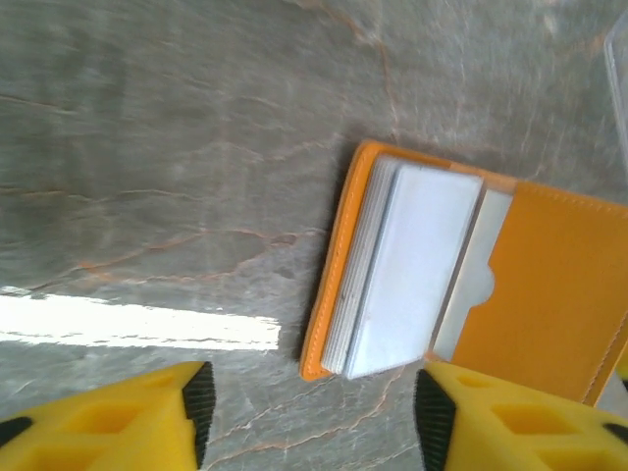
[request] Can you tell how far the spot at pixel (89, 340) is from the camera?
A: 40.7 cm
B: 22.4 cm
C: 12.3 cm
[reply] C: 12.3 cm
[request] Tell me if the spot at pixel (118, 357) is farther away than the spot at pixel (461, 195).
A: Yes
B: No
[reply] B: No
[request] If I'm looking through this camera, how far away is the spot at pixel (270, 260)?
A: 14.8 cm
B: 7.2 cm
C: 10.3 cm
D: 5.0 cm
[reply] A: 14.8 cm
[request] Please estimate how far the spot at pixel (461, 195) lies from the card holder at (559, 275).
A: 5.4 cm
B: 2.7 cm
[reply] A: 5.4 cm
